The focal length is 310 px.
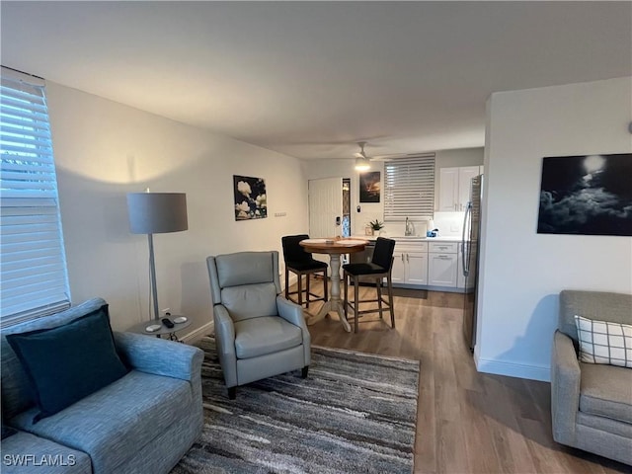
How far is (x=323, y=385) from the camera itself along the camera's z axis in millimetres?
2553

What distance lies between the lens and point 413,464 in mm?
1785

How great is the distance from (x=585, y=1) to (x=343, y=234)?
15.9ft

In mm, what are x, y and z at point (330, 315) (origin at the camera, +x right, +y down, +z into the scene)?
(192, 1051, 4121)

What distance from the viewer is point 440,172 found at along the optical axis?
5098 millimetres

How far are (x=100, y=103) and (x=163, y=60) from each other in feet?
3.24

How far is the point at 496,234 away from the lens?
2562 millimetres

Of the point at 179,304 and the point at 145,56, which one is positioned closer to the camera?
the point at 145,56

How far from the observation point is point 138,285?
9.00 feet

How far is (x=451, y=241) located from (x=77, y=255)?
467 centimetres

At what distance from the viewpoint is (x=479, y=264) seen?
9.07 feet

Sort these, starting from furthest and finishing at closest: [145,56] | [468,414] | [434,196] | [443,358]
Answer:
[434,196]
[443,358]
[468,414]
[145,56]

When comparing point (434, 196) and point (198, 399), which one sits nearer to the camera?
point (198, 399)

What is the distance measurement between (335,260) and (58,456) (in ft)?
9.46

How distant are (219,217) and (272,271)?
1.16m

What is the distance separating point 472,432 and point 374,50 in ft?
8.04

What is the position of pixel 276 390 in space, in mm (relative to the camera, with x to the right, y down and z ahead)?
(-325, 1249, 2504)

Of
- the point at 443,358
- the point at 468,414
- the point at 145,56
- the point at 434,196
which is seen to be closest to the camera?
the point at 145,56

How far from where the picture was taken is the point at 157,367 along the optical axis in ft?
6.21

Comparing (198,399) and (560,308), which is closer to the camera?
(198,399)

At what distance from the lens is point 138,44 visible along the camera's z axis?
5.25ft

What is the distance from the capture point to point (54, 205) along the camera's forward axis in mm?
2131

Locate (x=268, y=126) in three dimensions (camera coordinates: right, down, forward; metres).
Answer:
(-0.52, -1.19, 3.33)
